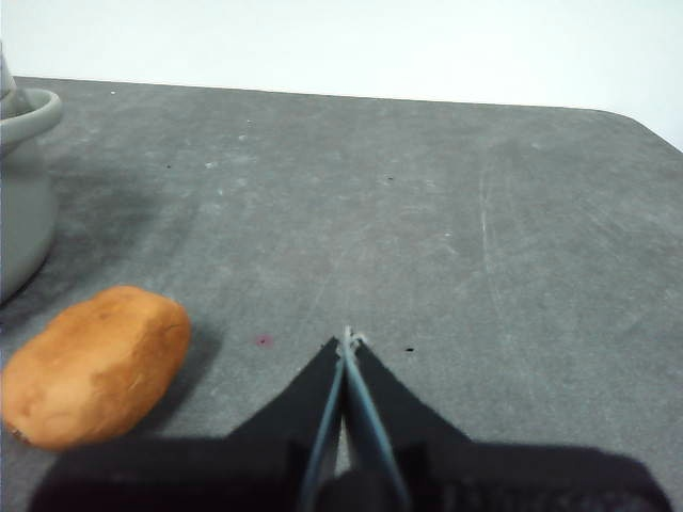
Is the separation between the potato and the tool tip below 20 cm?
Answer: yes
